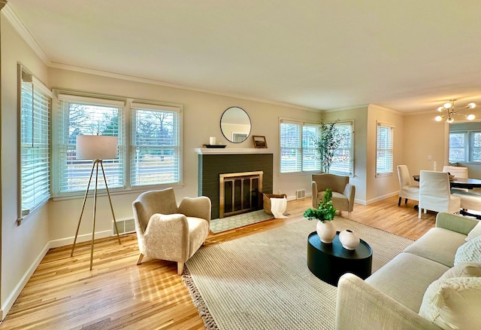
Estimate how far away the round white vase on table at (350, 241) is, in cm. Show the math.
Opposite edges: (339, 239), (360, 239)
Physical size ≈ 21.1 cm
Size in the image = 360 − 339 = 21 px
Focal length ≈ 210 px
Depth = focal length × physical size ÷ size in the image = 210 × 21.1 ÷ 21 = 211.0 cm
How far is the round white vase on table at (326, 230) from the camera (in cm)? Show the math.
Opposite edges: (326, 220), (326, 243)
Physical size ≈ 24.4 cm
Size in the image = 243 − 220 = 23 px
Depth = focal length × physical size ÷ size in the image = 210 × 24.4 ÷ 23 = 222.8 cm
